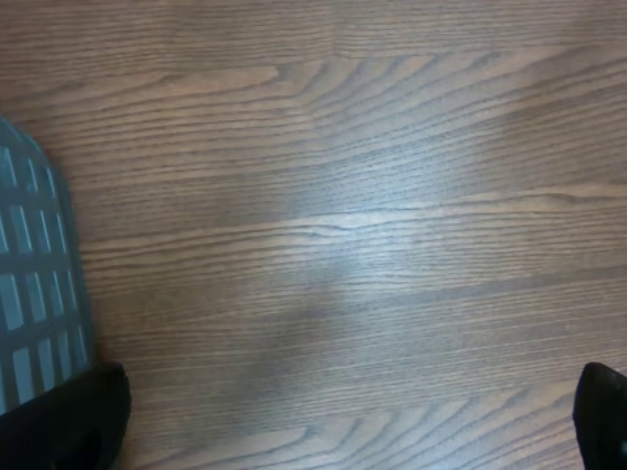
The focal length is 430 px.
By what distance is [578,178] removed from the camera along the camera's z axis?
0.343 m

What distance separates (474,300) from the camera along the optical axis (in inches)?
13.27

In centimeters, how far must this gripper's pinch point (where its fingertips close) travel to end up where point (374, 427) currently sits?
26.8

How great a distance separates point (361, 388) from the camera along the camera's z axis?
1.090ft

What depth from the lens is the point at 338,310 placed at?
0.333 m

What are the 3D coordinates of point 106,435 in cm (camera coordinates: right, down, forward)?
(-4.3, 4.2, 9.1)

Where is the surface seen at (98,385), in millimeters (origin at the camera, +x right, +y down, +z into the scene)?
(-44, 31, 89)

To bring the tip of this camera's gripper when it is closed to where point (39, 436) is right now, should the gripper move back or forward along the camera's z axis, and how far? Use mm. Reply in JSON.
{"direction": "back", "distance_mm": 21}

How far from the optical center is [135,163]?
331mm

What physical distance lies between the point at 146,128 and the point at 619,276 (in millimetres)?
405

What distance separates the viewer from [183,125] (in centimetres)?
33.3

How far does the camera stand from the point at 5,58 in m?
0.330

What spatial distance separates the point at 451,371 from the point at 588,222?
172 millimetres

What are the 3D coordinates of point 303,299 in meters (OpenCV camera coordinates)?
(-0.007, 0.050, 0.332)

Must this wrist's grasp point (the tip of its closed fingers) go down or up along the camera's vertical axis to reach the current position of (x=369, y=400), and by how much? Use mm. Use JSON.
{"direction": "down", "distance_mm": 97}

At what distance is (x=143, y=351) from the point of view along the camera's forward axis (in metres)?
0.327

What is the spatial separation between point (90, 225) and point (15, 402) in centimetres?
15.6

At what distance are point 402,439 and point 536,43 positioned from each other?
0.347m

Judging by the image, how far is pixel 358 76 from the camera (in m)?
0.339

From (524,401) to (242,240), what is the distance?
0.265 metres

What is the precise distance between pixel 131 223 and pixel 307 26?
0.206 m

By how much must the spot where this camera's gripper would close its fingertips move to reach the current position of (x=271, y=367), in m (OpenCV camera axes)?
(-0.038, 0.068, 0.235)
